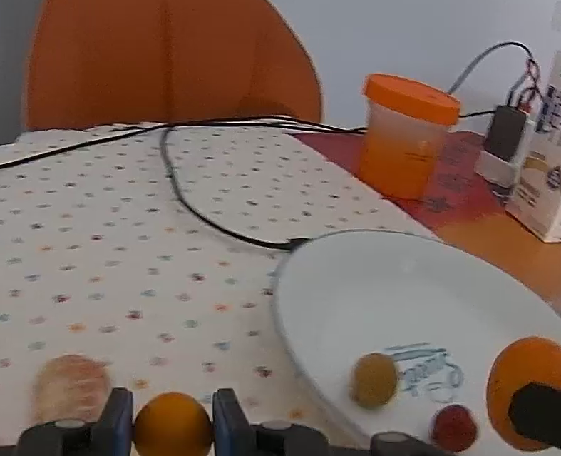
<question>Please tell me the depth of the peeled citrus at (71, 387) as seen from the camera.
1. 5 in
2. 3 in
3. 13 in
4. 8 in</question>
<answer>4</answer>
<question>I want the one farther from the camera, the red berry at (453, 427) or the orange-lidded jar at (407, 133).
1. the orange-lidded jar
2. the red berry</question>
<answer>1</answer>
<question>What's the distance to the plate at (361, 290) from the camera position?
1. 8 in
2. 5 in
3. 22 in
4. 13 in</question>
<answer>4</answer>
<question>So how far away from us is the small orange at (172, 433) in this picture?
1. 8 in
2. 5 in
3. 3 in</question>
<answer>2</answer>
